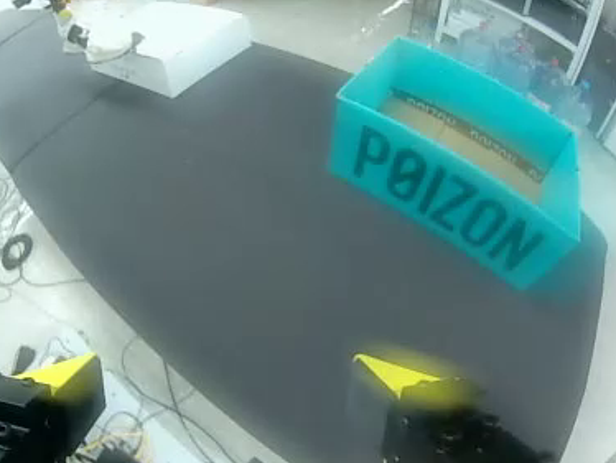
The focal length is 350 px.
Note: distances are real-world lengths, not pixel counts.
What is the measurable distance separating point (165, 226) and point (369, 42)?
2.51 metres

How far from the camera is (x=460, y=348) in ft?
1.47

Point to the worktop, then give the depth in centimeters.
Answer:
(211, 198), 55.1 centimeters

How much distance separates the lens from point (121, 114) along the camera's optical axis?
0.66 metres

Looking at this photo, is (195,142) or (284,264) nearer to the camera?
(284,264)

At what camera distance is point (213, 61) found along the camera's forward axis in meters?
0.74

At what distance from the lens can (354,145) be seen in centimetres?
51.9

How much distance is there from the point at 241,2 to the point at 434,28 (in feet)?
5.90

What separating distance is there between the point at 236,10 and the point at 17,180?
2.84 metres

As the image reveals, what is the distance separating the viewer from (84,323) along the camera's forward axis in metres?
1.12

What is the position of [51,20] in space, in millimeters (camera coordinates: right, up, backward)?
(-1147, 1043, -1094)

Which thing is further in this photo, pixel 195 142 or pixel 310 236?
pixel 195 142

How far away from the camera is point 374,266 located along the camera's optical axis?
1.664 ft

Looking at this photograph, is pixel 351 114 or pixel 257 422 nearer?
pixel 257 422

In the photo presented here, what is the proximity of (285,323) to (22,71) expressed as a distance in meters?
1.24

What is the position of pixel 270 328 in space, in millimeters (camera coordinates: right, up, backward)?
(-46, -128, -446)

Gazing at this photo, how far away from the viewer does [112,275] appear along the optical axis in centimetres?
46.4

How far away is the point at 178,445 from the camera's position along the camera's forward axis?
875 mm
